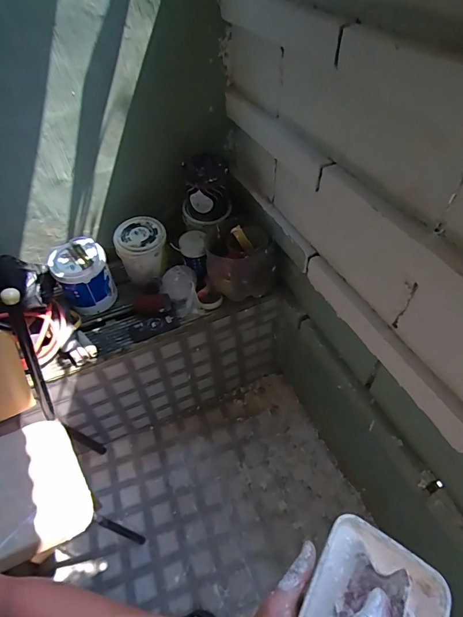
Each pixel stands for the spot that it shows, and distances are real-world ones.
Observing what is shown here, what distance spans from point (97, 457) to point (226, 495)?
53.2 cm

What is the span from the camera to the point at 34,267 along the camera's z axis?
1235mm

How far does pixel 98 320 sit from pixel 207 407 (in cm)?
65.0

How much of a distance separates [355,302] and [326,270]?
13.1 centimetres

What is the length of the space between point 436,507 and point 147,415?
105.5cm

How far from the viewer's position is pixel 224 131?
132.4cm

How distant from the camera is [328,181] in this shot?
945 millimetres

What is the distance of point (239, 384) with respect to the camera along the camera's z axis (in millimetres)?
1745

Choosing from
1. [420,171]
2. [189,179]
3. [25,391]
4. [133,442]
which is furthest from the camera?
[133,442]

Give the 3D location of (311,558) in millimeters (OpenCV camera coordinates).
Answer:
(74, 229, 350)

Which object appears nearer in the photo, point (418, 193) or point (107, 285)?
point (418, 193)

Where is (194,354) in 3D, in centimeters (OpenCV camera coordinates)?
(-14.0, 17.2, 143.6)

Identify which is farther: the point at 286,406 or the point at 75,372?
the point at 286,406

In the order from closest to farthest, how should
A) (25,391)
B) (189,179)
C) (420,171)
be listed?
(420,171) → (25,391) → (189,179)

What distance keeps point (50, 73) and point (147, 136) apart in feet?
0.983

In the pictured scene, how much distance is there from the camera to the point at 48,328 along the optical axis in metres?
1.246

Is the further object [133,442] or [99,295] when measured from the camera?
[133,442]

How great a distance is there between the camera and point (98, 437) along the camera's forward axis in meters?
1.518

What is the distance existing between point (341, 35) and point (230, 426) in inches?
54.50

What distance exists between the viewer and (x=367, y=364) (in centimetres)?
114.1

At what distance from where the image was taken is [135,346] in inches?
49.75

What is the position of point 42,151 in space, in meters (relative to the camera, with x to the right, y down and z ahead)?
(-0.555, -0.462, 1.125)

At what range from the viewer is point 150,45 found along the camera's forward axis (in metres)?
1.040
